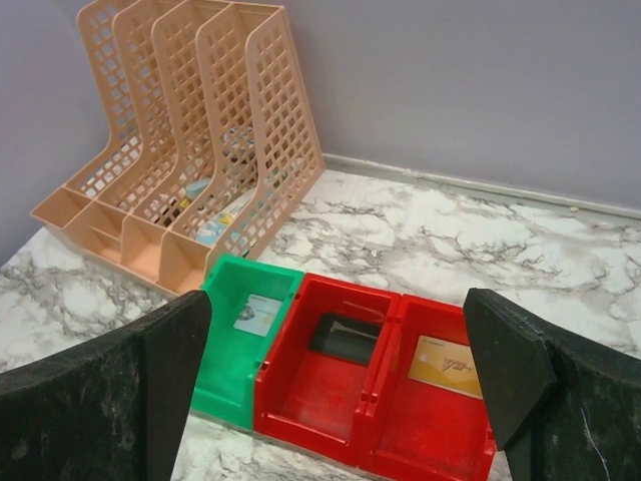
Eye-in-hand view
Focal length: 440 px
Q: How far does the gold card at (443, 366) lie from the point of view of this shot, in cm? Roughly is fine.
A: 49
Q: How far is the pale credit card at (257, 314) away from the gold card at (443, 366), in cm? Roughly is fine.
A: 25
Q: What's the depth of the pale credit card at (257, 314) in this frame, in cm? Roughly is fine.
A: 60
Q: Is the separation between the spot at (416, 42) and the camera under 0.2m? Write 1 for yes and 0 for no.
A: 0
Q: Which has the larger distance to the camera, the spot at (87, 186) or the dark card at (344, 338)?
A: spot at (87, 186)
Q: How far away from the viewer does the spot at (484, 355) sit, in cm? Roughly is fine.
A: 13
